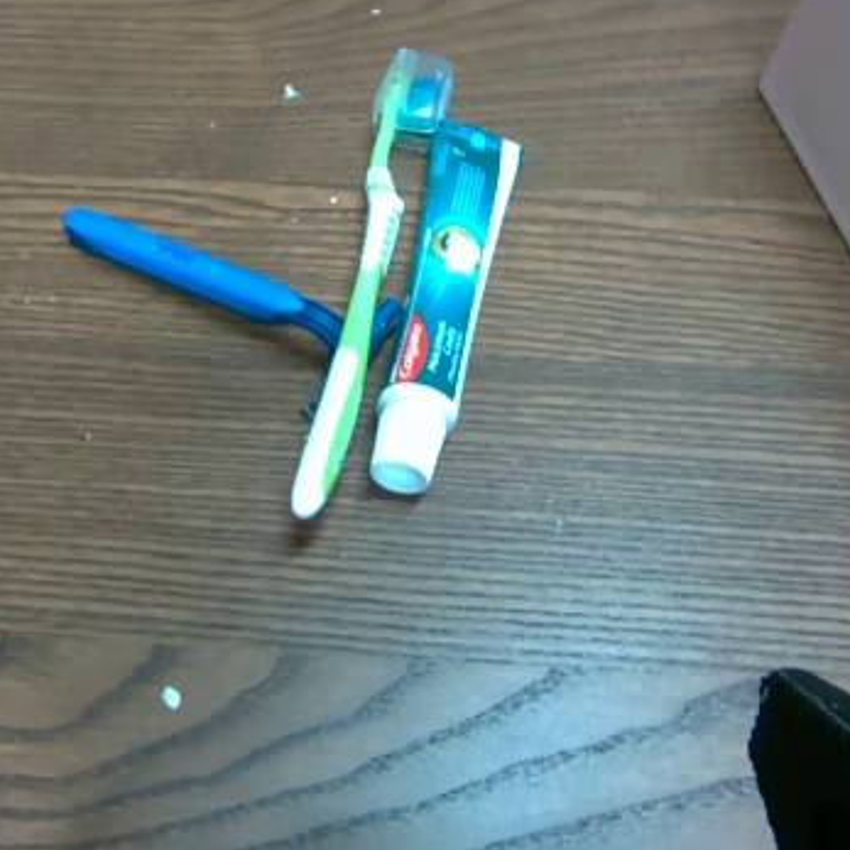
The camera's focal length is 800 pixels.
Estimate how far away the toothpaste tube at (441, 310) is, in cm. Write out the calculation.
Physical size ~ 2.1 cm
Edge pixels: (407, 304), (477, 318)
Apparent size = sqrt((477 - 407)**2 + (318 - 304)**2) = 71 px
Distance = focal length * physical size / apparent size = 800 * 2.1 / 71 = 23.7 cm
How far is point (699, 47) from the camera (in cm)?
32.1
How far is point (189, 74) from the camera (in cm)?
31.0
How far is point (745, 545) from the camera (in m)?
0.205
